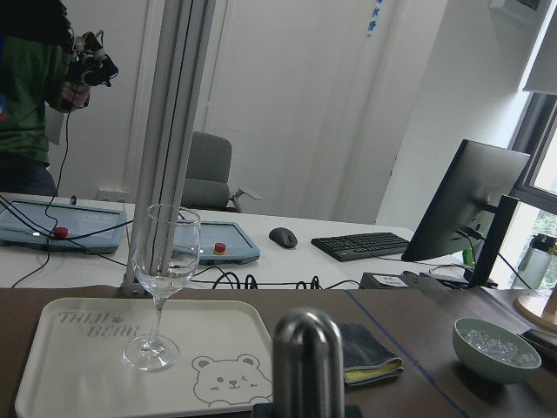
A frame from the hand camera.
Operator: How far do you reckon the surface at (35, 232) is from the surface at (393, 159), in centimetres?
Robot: 190.8 cm.
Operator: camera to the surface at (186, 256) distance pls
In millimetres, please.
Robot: 469 mm.
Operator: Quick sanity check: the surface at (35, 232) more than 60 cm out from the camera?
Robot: Yes.
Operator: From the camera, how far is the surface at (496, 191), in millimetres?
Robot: 1152 mm.
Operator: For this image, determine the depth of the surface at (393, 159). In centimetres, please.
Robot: 234.7 cm.
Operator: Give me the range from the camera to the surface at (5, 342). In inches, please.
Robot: 19.2 in.
